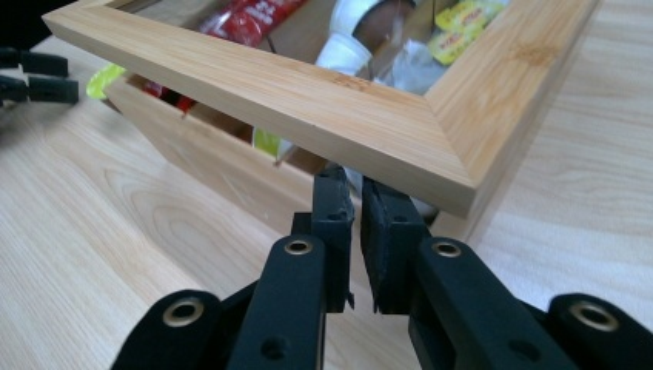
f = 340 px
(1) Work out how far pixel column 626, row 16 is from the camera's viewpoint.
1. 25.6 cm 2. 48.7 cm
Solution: 1. 25.6 cm
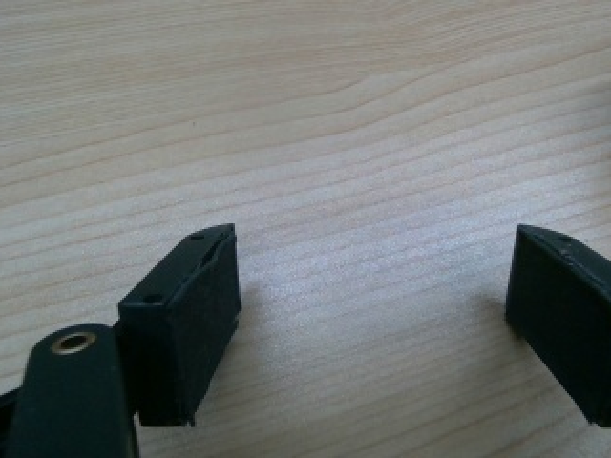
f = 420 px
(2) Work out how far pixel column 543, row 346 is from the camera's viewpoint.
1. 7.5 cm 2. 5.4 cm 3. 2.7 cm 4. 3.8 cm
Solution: 1. 7.5 cm
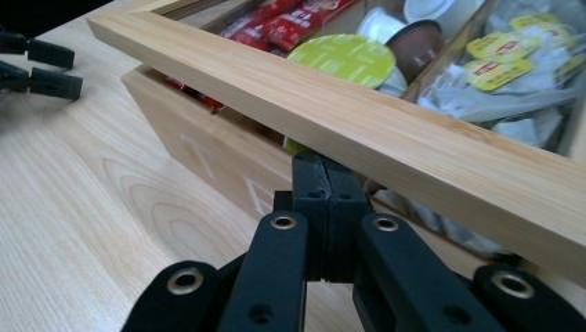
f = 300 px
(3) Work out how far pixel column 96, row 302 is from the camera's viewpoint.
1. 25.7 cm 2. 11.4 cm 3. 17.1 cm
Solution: 3. 17.1 cm
